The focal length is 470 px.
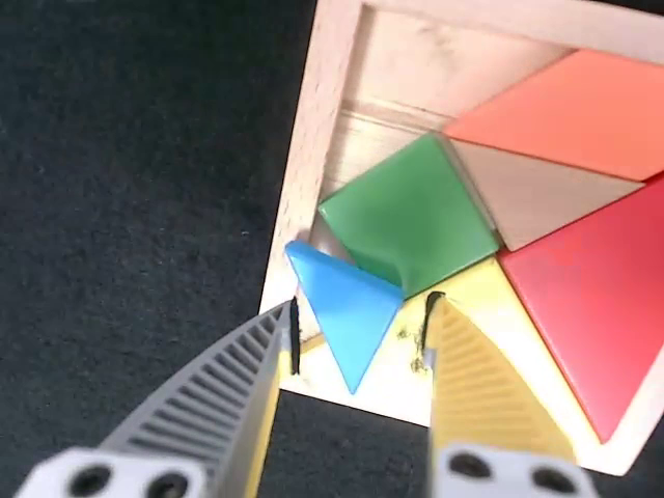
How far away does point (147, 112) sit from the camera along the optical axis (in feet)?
0.423

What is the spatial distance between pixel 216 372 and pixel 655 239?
0.111 meters

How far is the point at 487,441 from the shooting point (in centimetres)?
8.1

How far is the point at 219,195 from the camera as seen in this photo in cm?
13.5

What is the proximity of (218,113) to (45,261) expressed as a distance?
0.078m

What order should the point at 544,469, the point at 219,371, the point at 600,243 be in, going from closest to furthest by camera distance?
the point at 544,469 < the point at 219,371 < the point at 600,243

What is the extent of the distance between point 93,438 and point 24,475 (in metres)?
0.044

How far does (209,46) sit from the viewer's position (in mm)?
121

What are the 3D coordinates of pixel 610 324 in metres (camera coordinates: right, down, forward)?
(0.077, 0.022, 0.127)

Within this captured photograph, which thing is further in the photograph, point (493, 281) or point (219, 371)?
point (493, 281)

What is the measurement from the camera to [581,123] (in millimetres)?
113

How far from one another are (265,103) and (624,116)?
87 mm

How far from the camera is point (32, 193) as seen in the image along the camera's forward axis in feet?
0.472

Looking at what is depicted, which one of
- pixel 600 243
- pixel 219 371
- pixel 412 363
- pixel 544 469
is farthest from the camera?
pixel 412 363

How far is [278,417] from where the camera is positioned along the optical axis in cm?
16.0

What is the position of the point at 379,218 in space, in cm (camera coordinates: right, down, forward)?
(1.6, -0.7, 12.7)

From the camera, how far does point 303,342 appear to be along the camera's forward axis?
146 millimetres

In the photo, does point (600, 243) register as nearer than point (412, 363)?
Yes

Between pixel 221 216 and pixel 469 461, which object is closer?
pixel 469 461

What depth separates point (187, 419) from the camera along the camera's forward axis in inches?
3.36

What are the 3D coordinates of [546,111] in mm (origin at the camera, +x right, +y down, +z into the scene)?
(54, -31, 113)

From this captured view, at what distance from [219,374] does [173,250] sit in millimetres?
58

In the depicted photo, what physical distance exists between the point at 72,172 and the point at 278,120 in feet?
0.212
